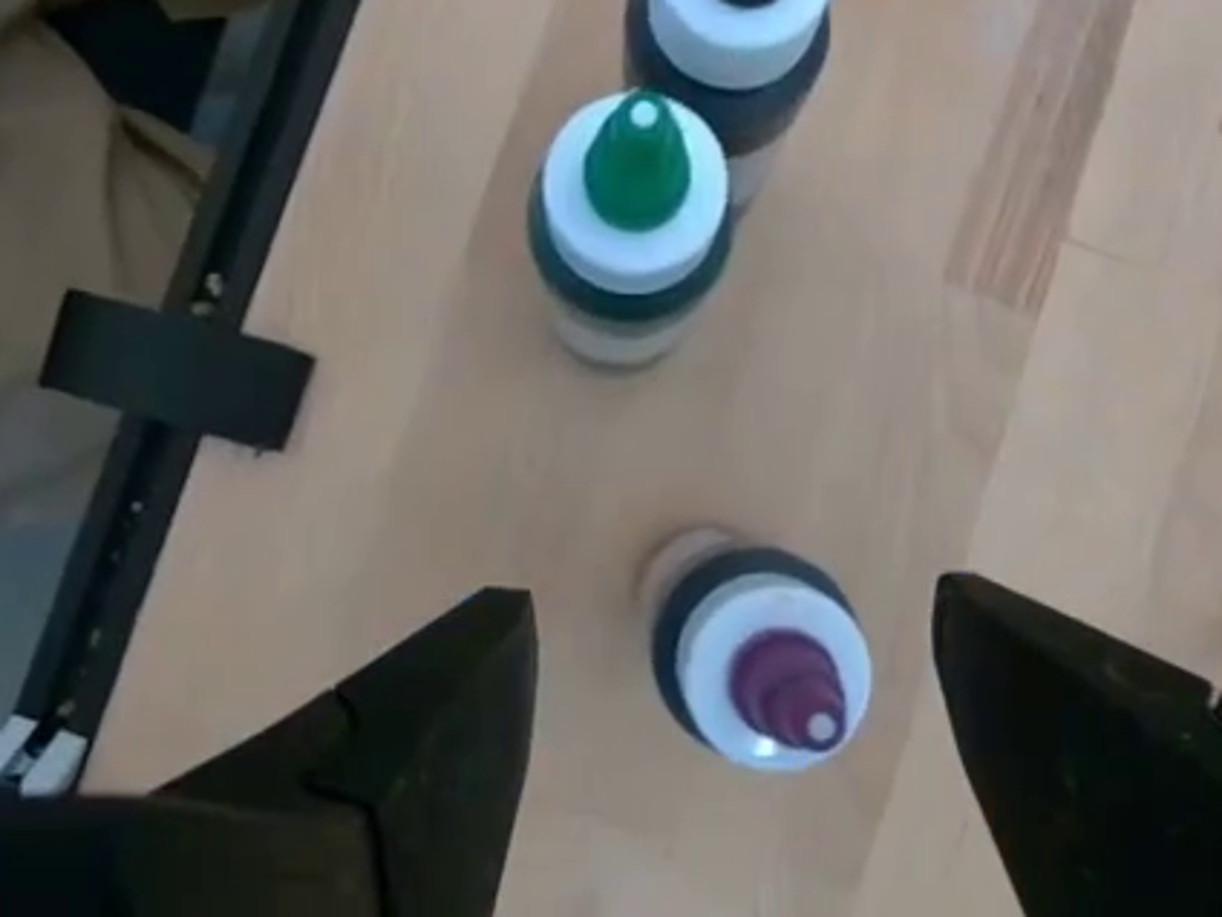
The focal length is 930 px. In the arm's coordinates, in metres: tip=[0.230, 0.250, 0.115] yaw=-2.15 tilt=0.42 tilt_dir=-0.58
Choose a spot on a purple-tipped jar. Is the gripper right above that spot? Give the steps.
Purple-tipped jar: pixel (765, 658)
Going straight down, the gripper lands at: (725, 590)
Gap right in the image ≈ 0.005 m
Gap up in the image ≈ -0.009 m
Image right, in the arm's axes = (cos(yaw), sin(yaw)) = (cos(-2.15), sin(-2.15)) = (-0.547, -0.837)
Image up, in the arm's axes = (-sin(yaw), cos(yaw)) = (0.837, -0.547)
Move = gap right * image right + gap up * image up = 0.005 * (-0.547, -0.837) + (-0.009) * (0.837, -0.547) = (-0.010, 0.001) m
Target = tip + move = (0.230, 0.250) + (-0.010, 0.001) = (0.220, 0.251) m
Distance to move = sqrt((-0.010)^2 + 0.001^2) = 0.010 m
Lined up (within 0.02 m)? 0.010 < 0.02, so yes
